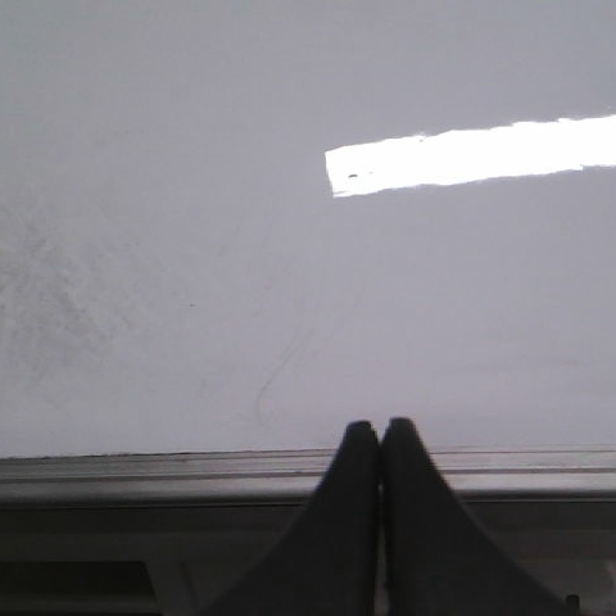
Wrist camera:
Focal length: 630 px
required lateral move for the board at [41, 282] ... Left.
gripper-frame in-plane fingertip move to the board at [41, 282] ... 167 millimeters left and 35 millimeters down.
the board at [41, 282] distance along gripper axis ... 204 millimeters.
